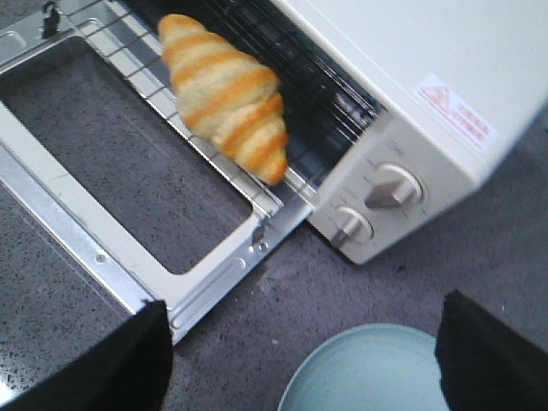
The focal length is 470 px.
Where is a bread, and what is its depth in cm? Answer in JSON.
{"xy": [229, 99], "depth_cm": 33.1}
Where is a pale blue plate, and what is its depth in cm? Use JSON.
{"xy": [367, 388], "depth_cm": 39.3}
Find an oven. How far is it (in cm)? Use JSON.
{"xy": [414, 85], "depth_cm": 27.3}
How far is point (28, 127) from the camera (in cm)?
39.9
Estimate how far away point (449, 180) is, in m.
0.274
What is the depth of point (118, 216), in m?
0.394
